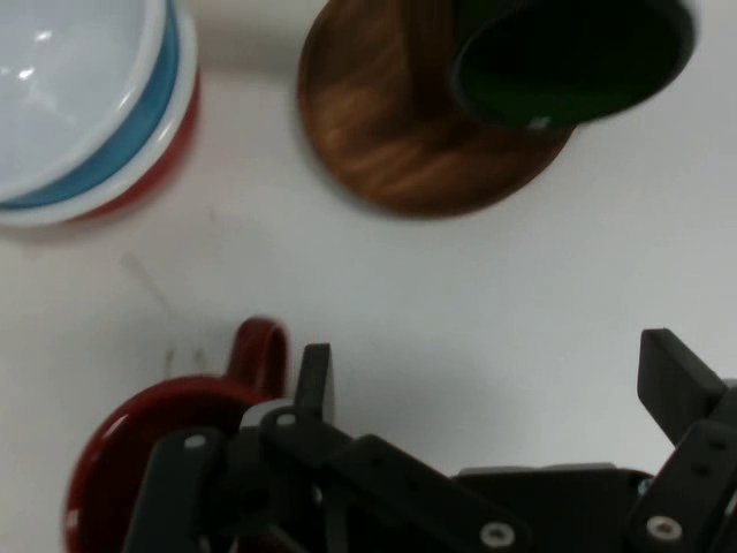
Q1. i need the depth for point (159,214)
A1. 367 millimetres

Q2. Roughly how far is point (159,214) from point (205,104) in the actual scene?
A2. 65 millimetres

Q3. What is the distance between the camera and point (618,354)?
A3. 332 millimetres

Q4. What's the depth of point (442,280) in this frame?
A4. 346 millimetres

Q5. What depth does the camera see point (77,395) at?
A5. 354 millimetres

